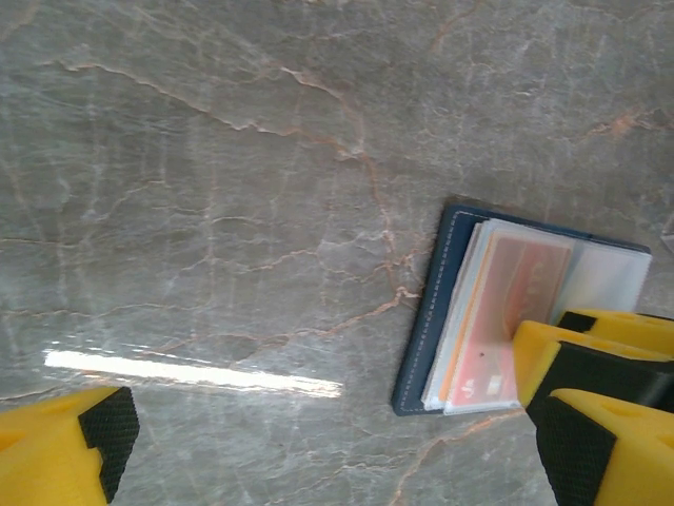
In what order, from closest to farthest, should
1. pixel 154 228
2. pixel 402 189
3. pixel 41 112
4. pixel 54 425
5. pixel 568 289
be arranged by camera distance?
pixel 54 425 < pixel 41 112 < pixel 154 228 < pixel 402 189 < pixel 568 289

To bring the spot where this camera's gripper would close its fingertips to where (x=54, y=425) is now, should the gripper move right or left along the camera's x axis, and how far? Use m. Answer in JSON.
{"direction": "left", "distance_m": 0.049}

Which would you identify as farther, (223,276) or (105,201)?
(223,276)

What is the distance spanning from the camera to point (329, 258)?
0.17m

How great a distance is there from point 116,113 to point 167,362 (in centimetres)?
8.7

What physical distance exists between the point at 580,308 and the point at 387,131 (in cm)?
15.4

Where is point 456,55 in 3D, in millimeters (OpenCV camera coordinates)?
(50, -80, 166)

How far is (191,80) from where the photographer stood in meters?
0.13

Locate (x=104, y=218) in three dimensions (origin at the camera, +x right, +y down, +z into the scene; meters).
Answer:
(-0.072, -0.011, 0.131)

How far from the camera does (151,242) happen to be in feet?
0.45

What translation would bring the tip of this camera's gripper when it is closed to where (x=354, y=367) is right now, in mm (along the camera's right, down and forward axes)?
(9, 16, 93)

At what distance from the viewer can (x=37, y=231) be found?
124mm

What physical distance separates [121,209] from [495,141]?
0.509ft

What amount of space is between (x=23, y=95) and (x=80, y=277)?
0.181 ft

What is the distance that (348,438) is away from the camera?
19.6 cm

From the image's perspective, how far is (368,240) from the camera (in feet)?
0.56

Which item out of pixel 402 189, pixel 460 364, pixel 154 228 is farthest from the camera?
pixel 460 364

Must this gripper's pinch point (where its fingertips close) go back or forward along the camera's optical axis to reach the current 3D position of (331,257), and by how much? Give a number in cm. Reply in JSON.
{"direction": "forward", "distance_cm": 7.4}

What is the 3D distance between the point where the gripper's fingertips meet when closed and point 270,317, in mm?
75

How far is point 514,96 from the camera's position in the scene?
183mm

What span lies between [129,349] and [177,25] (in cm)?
10.7

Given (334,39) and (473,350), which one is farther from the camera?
(473,350)

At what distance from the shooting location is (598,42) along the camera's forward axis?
0.20 metres

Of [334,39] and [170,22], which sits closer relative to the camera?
[170,22]

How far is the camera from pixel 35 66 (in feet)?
0.37

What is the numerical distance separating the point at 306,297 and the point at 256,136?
0.214 ft

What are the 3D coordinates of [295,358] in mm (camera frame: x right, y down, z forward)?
(-15, 44, 173)
